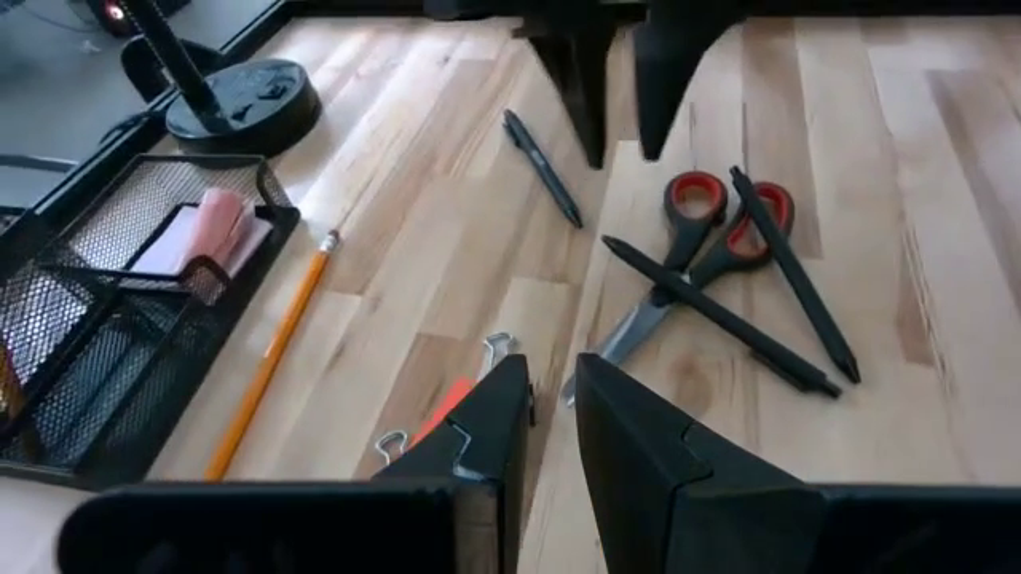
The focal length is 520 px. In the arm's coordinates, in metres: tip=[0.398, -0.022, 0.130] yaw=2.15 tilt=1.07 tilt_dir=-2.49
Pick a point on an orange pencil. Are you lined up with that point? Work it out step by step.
Orange pencil: pixel (272, 359)
Going straight down, the gripper lands at: (580, 561)
Error right in the image ~ -0.169 m
Error up in the image ~ 0.109 m
Image right, in the arm's axes = (cos(yaw), sin(yaw)) = (cos(2.15), sin(2.15)) = (-0.547, 0.837)
Image up, in the arm's axes = (-sin(yaw), cos(yaw)) = (-0.837, -0.547)
Move = error right * image right + error up * image up = -0.169 * (-0.547, 0.837) + 0.109 * (-0.837, -0.547) = (0.001, -0.201) m
Target = tip + move = (0.398, -0.022) + (0.001, -0.201) = (0.399, -0.223) m
Distance to move = sqrt(0.001**2 + (-0.201)**2) = 0.201 m
Lined up (within 0.02 m)? 0.201 >= 0.02, so no
